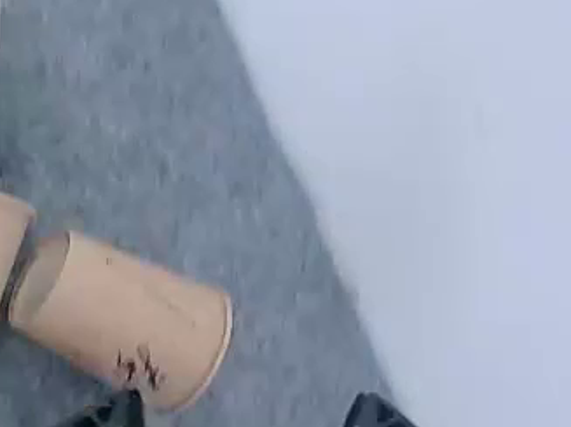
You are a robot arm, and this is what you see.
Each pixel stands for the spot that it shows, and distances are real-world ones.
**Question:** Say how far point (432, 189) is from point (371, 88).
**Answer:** Roughly 6.8 cm

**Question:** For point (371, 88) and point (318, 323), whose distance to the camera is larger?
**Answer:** Point (318, 323)

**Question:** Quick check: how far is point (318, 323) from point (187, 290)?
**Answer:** Roughly 18.7 cm

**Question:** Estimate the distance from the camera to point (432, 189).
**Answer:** Roughly 47.1 cm

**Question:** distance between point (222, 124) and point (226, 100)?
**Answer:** Roughly 1.6 cm

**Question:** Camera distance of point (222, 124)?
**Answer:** Roughly 48.7 cm

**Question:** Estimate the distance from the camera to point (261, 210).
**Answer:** Roughly 50.5 cm

